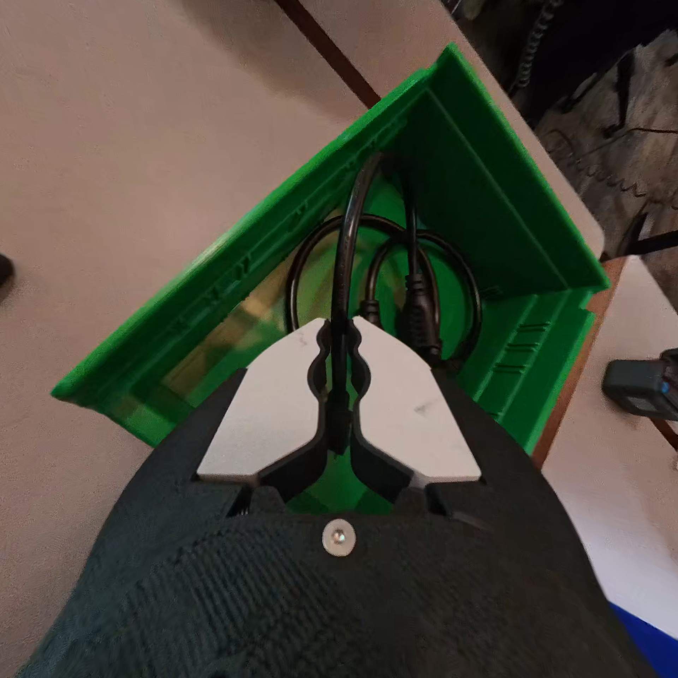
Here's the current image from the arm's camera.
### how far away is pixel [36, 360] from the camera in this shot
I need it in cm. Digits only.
17.4

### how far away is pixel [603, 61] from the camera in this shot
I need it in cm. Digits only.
118.0

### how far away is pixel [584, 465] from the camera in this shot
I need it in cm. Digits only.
34.5

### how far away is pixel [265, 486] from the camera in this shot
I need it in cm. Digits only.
6.1

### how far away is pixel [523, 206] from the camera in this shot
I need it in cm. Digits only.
22.3

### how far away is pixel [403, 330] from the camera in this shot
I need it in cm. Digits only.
26.2

